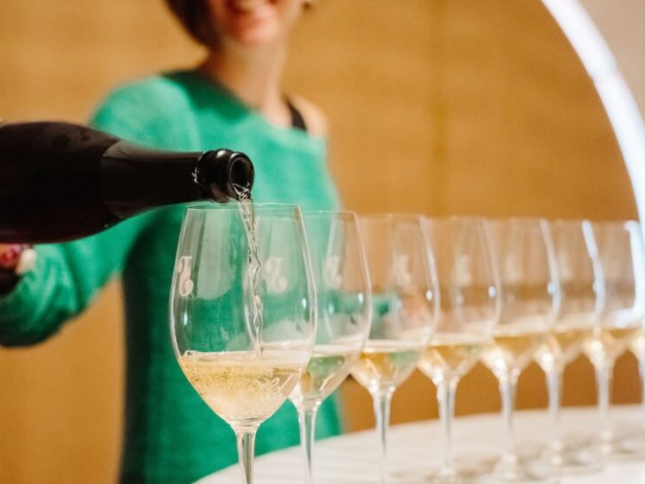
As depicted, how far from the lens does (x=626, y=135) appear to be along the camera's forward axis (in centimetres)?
400

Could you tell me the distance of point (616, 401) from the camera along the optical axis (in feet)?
13.3

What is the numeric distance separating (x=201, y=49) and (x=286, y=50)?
1.60 feet

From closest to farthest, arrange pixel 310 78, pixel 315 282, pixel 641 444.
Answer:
pixel 315 282 → pixel 641 444 → pixel 310 78

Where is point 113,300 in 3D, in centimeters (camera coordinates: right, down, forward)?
(-51, 14, 231)

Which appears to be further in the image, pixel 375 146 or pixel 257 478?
pixel 375 146

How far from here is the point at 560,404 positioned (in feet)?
12.7

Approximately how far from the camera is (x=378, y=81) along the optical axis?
3.11 meters

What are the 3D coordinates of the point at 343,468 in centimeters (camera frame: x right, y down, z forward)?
(2, 25, 106)

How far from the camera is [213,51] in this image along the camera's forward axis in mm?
2150

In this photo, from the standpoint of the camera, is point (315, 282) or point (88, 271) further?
point (88, 271)

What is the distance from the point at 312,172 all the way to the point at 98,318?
666mm

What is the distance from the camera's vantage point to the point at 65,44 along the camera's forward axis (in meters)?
2.16

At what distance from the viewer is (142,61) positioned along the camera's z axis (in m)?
2.30

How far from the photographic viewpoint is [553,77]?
375 centimetres

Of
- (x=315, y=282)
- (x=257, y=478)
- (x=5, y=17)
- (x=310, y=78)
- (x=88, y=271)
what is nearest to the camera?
(x=315, y=282)

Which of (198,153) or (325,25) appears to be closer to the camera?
(198,153)

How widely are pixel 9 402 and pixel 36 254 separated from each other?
95 cm

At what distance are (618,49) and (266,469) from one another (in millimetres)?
3189

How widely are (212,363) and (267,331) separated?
0.15 ft

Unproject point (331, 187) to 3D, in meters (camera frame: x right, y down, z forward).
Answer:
(0.02, -0.12, 2.08)

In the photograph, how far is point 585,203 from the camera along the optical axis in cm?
393

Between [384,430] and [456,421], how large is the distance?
0.56 metres
